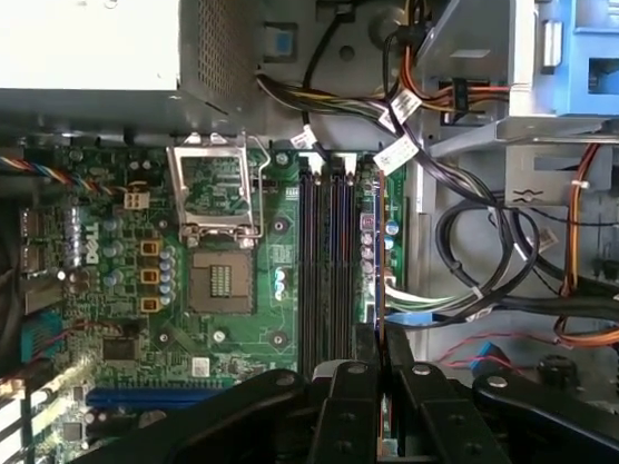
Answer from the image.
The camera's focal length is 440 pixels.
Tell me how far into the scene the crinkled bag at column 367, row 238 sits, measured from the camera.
I can't find the crinkled bag in this picture.
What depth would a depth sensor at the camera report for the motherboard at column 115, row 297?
28.8 centimetres, roughly.
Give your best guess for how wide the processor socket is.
Something like 4.1 centimetres.
